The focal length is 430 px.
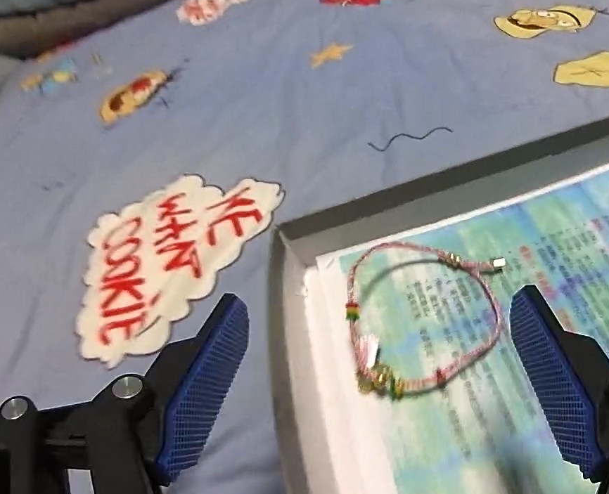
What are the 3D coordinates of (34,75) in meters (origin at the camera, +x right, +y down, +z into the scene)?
(-0.532, -0.295, 0.664)

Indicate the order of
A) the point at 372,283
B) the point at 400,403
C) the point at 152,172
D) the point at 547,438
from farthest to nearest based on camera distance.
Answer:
the point at 152,172 > the point at 372,283 > the point at 400,403 > the point at 547,438

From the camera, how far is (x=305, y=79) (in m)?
0.393

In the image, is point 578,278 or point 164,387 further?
point 578,278

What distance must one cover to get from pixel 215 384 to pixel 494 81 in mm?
320

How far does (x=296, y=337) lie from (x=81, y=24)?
3.059 feet

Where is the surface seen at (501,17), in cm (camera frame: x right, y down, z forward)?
(21.2, -25.2, 39.1)

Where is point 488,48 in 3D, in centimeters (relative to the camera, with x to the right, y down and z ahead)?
(16.9, -18.5, 34.8)

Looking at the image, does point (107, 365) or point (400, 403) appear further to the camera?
point (107, 365)

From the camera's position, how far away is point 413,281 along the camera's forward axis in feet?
0.696

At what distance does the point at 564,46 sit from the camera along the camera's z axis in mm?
318

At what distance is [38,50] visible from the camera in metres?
0.805

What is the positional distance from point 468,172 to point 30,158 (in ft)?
1.591

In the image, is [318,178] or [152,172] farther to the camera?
[152,172]

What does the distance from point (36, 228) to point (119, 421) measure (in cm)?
34.0

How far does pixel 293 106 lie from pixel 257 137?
48mm

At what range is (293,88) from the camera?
1.266 feet

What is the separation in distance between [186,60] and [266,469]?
491mm

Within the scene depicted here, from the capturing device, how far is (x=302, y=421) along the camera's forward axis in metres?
0.165

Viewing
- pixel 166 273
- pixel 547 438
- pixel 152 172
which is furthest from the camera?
pixel 152 172

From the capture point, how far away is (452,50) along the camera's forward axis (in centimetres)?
36.1

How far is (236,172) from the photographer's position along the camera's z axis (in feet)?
1.032

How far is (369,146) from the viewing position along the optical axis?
0.293m
